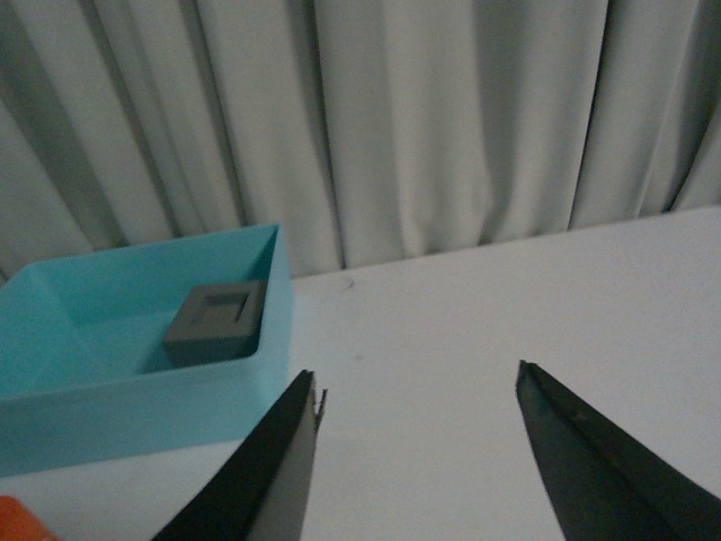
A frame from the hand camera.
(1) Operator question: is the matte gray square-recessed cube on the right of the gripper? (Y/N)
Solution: N
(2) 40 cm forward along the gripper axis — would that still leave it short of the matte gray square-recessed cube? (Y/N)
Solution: N
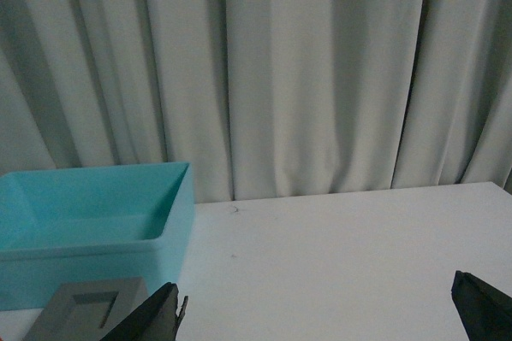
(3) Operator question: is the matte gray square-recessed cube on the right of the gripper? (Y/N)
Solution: N
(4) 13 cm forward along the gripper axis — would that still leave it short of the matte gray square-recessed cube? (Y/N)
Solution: Y
